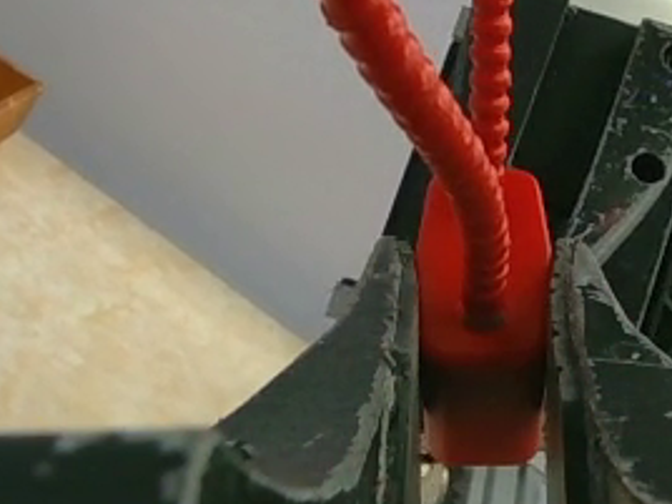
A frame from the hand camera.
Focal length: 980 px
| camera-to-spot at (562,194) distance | 229 mm |
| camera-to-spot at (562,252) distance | 136 mm |
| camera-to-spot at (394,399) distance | 103 mm |
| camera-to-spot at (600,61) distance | 234 mm |
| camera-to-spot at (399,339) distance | 110 mm |
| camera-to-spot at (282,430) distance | 82 mm |
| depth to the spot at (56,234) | 726 mm |
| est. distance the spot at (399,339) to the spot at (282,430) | 30 mm |
